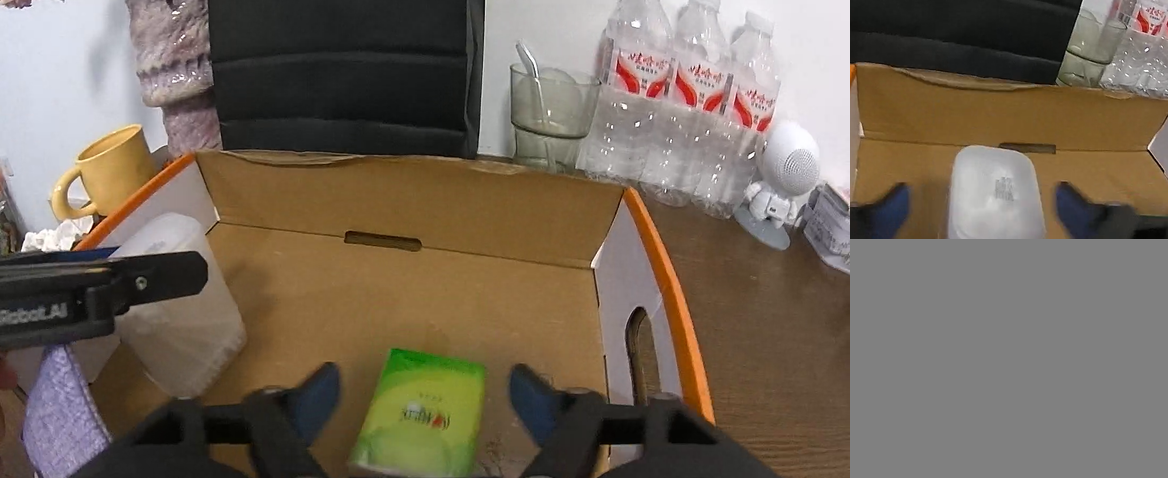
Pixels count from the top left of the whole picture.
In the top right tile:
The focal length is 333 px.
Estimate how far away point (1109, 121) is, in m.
0.32
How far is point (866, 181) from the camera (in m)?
0.24
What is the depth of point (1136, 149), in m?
0.35
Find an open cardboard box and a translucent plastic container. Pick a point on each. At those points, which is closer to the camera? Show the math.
Open cardboard box: at (1011, 112), depth ≈ 29.5 cm
Translucent plastic container: at (993, 208), depth ≈ 14.2 cm
Compare the depths: 14.2 < 29.5
Closer: translucent plastic container
